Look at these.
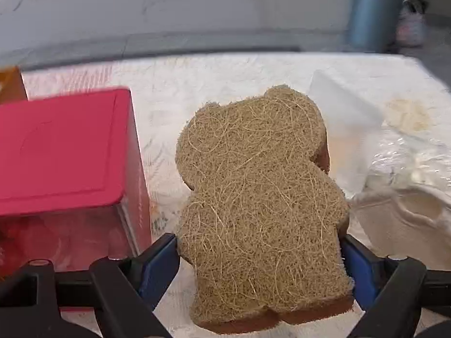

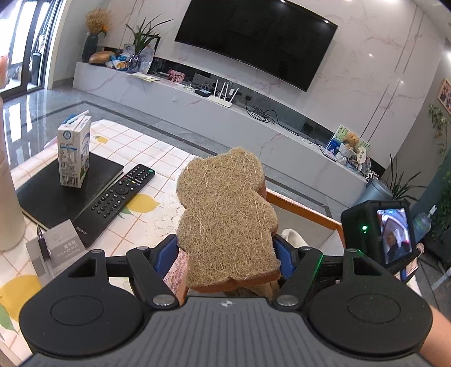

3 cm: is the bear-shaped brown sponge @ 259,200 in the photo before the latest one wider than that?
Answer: Yep
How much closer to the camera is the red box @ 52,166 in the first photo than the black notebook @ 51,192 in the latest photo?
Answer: 8.9 cm
